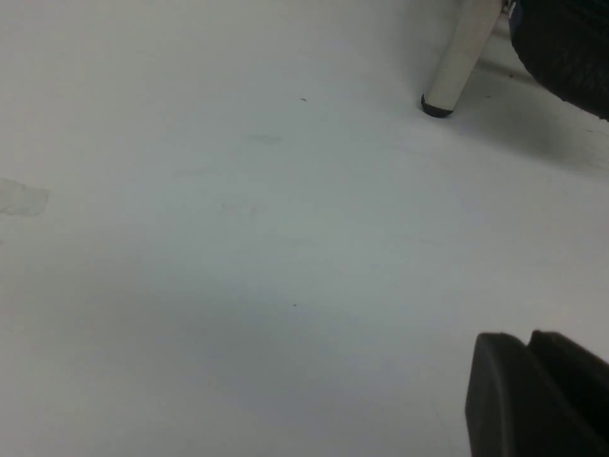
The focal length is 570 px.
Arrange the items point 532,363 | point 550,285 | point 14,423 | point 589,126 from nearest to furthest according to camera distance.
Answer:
point 532,363 → point 14,423 → point 550,285 → point 589,126

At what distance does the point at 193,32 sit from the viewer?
15.64 inches

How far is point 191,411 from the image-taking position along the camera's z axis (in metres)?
0.22

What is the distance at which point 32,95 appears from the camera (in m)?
0.32

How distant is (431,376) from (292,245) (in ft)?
0.30

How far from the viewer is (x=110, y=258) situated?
0.26 meters

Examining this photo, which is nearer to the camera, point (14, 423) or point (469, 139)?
point (14, 423)

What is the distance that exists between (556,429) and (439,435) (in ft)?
0.55

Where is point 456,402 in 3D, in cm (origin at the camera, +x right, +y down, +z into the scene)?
(6.6, 7.5, 24.7)

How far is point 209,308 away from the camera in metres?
0.25

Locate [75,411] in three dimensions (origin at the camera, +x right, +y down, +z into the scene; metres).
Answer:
(-0.083, 0.067, 0.208)

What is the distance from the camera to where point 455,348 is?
0.27 m

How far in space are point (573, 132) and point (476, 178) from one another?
0.386 feet

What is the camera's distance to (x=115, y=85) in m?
0.34

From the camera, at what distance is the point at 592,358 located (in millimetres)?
101

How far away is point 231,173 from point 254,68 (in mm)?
108

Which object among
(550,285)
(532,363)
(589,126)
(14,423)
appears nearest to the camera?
(532,363)

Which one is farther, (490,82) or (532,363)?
(490,82)

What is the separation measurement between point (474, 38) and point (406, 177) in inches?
3.66

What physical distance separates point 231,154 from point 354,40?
17.8cm

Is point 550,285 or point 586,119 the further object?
point 586,119

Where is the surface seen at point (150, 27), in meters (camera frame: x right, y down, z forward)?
(-0.104, -0.135, 0.389)

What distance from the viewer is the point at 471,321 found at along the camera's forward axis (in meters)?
0.28
